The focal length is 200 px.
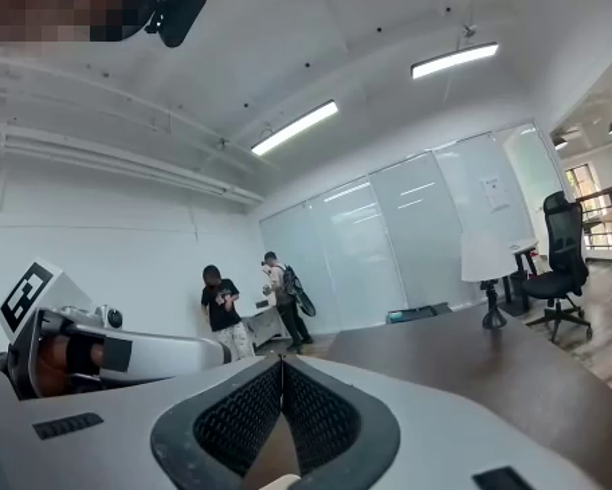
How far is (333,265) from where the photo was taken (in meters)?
3.296

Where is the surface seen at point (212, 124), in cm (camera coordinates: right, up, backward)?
(-138.9, 188.6, -266.6)

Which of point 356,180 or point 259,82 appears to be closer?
point 259,82

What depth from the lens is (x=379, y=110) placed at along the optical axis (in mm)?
2889

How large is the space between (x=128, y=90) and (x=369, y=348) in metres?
3.356

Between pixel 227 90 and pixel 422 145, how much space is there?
285.9cm

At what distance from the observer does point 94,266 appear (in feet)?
4.608

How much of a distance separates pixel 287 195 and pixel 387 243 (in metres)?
1.868

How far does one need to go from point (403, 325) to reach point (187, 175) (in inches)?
105.45

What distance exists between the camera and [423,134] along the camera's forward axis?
106.31 inches

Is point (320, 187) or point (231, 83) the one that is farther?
point (320, 187)

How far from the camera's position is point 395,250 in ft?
9.609

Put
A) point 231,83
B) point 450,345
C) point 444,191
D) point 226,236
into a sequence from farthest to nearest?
point 226,236 > point 444,191 > point 231,83 > point 450,345

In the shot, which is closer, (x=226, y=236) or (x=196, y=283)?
(x=196, y=283)

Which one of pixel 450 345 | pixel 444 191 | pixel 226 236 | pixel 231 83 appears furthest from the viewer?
pixel 226 236

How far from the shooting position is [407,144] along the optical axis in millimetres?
2802

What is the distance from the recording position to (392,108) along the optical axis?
281.0 cm

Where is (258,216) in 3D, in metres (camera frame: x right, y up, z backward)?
(-0.917, 0.553, -3.830)

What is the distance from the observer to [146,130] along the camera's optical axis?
2.122 m

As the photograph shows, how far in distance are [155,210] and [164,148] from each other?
39.34 inches

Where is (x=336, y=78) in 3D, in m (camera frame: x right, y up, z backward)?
(0.451, 2.224, -2.303)

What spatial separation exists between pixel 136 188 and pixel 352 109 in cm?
345.3

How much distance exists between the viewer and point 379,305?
9.894 feet
